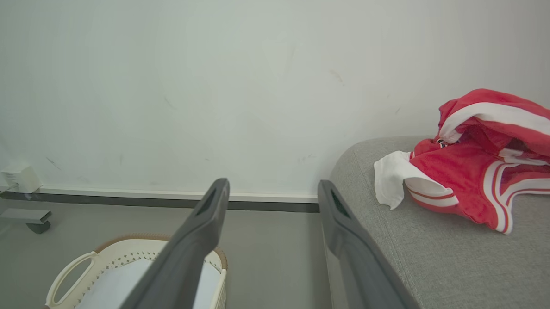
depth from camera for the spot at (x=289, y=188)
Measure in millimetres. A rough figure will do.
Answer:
706
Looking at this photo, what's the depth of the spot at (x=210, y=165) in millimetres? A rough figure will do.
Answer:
687
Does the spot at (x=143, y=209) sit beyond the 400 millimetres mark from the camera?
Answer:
yes
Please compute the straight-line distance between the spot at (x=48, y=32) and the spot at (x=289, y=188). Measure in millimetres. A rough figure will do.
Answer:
738
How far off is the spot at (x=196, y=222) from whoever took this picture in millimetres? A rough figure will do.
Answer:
79
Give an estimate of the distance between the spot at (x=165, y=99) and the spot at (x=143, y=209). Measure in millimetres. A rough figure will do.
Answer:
422
